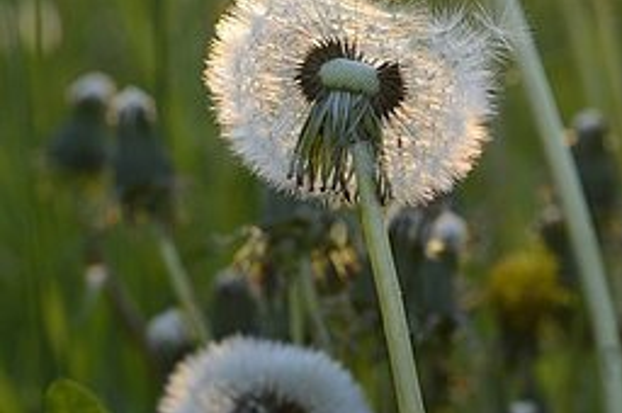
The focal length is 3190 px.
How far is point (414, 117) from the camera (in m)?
0.49
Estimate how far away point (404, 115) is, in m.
0.49
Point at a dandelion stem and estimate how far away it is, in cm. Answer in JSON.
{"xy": [601, 353], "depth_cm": 57.7}
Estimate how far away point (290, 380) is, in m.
0.54
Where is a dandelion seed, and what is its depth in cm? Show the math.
Location: (351, 86)
Edges: (210, 52), (487, 117)
Apparent size = sqrt((487 - 210)^2 + (117 - 52)^2) = 285 px
Physical size: about 4.4 cm
Depth = focal length * physical size / apparent size = 3190 * 4.4 / 285 = 49.2 cm
